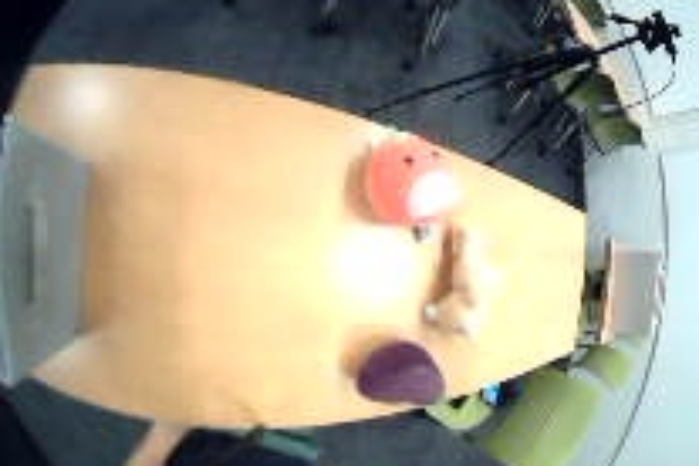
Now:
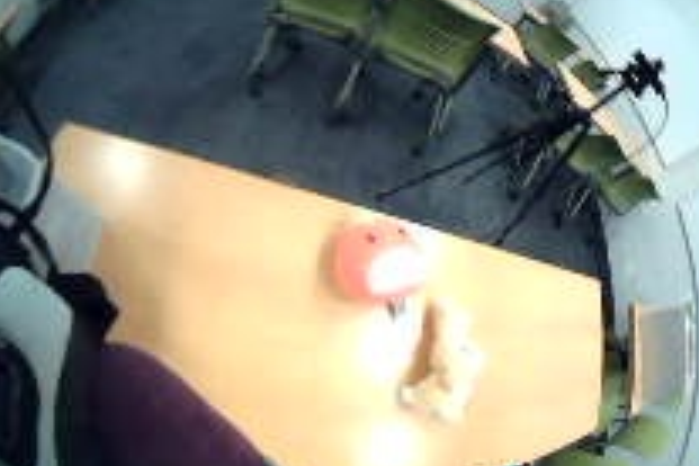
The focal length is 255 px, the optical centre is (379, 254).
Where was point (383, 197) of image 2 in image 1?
[372, 112]
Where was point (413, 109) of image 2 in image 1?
[405, 21]
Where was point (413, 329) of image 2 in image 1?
[434, 249]
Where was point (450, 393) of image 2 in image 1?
[473, 311]
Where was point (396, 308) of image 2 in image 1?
[422, 230]
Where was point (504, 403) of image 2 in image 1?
[504, 319]
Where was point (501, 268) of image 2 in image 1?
[514, 197]
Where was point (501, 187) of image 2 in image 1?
[490, 109]
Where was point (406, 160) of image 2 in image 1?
[397, 74]
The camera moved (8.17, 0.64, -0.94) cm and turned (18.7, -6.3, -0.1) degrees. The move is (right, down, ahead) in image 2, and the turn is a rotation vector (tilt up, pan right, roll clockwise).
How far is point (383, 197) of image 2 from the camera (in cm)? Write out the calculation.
Same point in image 1: (372, 112)
Lens distortion: too large to triangulate
Depth by eye: about 128.7 cm
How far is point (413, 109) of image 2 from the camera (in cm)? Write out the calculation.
Same point in image 1: (405, 21)
Lens distortion: too large to triangulate
Depth by eye: about 155.6 cm
